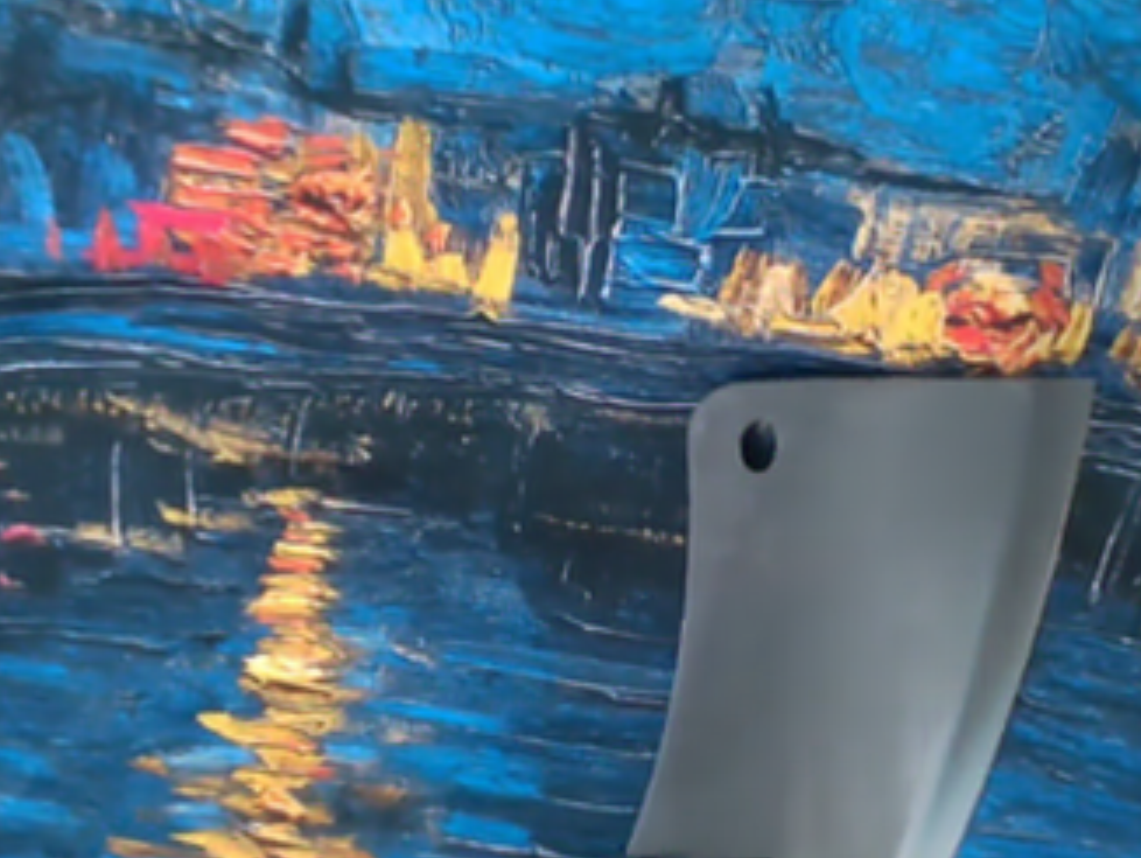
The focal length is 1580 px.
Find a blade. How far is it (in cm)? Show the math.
Location: (873, 548)
Endpoints: (688, 577), (1028, 659)
Apparent size = sqrt((1028 - 688)^2 + (659 - 577)^2) = 350 px
True size ≈ 8.4 cm
Distance from the camera = focal length * true size / apparent size = 1580 * 8.4 / 350 = 37.9 cm
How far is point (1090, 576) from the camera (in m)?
0.363
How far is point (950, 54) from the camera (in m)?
0.302
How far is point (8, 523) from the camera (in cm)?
34.3
